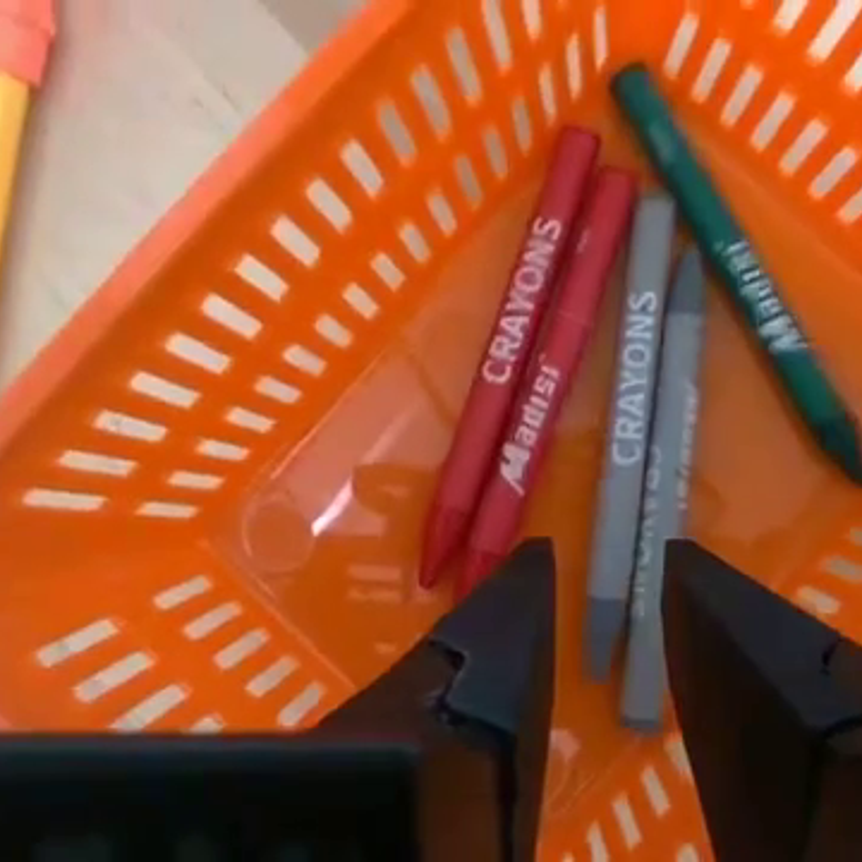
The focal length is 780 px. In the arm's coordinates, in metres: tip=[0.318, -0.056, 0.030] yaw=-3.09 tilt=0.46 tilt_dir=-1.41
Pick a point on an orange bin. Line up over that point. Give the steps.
Orange bin: pixel (135, 573)
Where the gripper would land: (612, 559)
Error right in the image ≈ -0.077 m
Error up in the image ≈ -0.002 m
Image right, in the arm's axes = (cos(yaw), sin(yaw)) = (cos(-3.09), sin(-3.09)) = (-0.999, -0.052)
Image up, in the arm's axes = (-sin(yaw), cos(yaw)) = (0.052, -0.999)
Move = error right · image right + error up · image up = -0.077 · (-0.999, -0.052) + (-0.002) · (0.052, -0.999) = (0.077, 0.006) m
Goal = tip + move = (0.318, -0.056) + (0.077, 0.006) = (0.395, -0.050) m
Distance to move = √(0.077² + 0.006²) = 0.077 m
Already lined up (within 0.02 m)? 0.077 ≥ 0.02, so no
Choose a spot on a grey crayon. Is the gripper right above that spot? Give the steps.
Grey crayon: pixel (678, 396)
Where the gripper would land: (612, 559)
Error right in the image ≈ 0.013 m
Error up in the image ≈ 0.029 m
Image right, in the arm's axes = (cos(yaw), sin(yaw)) = (cos(-3.09), sin(-3.09)) = (-0.999, -0.052)
Image up, in the arm's axes = (-sin(yaw), cos(yaw)) = (0.052, -0.999)
Move = error right · image right + error up · image up = 0.013 · (-0.999, -0.052) + 0.029 · (0.052, -0.999) = (-0.011, -0.030) m
Goal = tip + move = (0.318, -0.056) + (-0.011, -0.030) = (0.307, -0.086) m
Distance to move = √((-0.011)² + (-0.030)²) = 0.032 m
Lined up (within 0.02 m)? 0.032 ≥ 0.02, so no
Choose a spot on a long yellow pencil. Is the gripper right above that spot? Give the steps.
Long yellow pencil: pixel (3, 46)
Where the gripper would land: (612, 559)
Error right in the image ≈ -0.116 m
Error up in the image ≈ 0.096 m
Image right, in the arm's axes = (cos(yaw), sin(yaw)) = (cos(-3.09), sin(-3.09)) = (-0.999, -0.052)
Image up, in the arm's axes = (-sin(yaw), cos(yaw)) = (0.052, -0.999)
Move = error right · image right + error up · image up = -0.116 · (-0.999, -0.052) + 0.096 · (0.052, -0.999) = (0.121, -0.090) m
Goal = tip + move = (0.318, -0.056) + (0.121, -0.090) = (0.439, -0.146) m
Distance to move = √(0.121² + (-0.090)²) = 0.151 m
Lined up (within 0.02 m)? 0.151 ≥ 0.02, so no
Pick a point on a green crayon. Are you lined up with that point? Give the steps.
Green crayon: pixel (726, 247)
Where the gripper would land: (612, 559)
Error right in the image ≈ 0.022 m
Error up in the image ≈ 0.057 m
Image right, in the arm's axes = (cos(yaw), sin(yaw)) = (cos(-3.09), sin(-3.09)) = (-0.999, -0.052)
Image up, in the arm's axes = (-sin(yaw), cos(yaw)) = (0.052, -0.999)
Move = error right · image right + error up · image up = 0.022 · (-0.999, -0.052) + 0.057 · (0.052, -0.999) = (-0.019, -0.058) m
Goal = tip + move = (0.318, -0.056) + (-0.019, -0.058) = (0.299, -0.114) m
Distance to move = √((-0.019)² + (-0.058)²) = 0.061 m
Lined up (within 0.02 m)? 0.061 ≥ 0.02, so no
